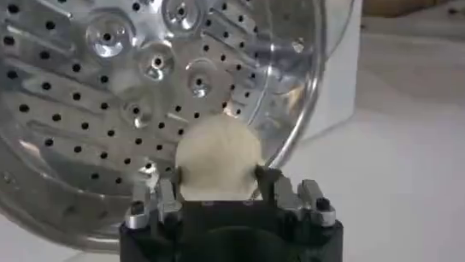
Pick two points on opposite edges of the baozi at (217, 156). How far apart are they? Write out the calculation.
Actual size ≈ 6.5 cm
Opposite edges: (175, 157), (261, 156)
Apparent size = √((261 - 175)² + (157 - 156)²) = 86 px
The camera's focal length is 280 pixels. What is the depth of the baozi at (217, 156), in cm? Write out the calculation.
Distance from the camera = focal length · actual size / apparent size = 280 · 6.5 / 86 = 21.2 cm
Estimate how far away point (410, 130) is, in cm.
64.8
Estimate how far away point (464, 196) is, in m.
0.46
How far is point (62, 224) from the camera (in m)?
0.20
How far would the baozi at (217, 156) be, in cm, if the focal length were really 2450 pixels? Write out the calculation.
Distance from the camera = focal length · actual size / apparent size = 2450 · 6.5 / 86 = 185.2 cm
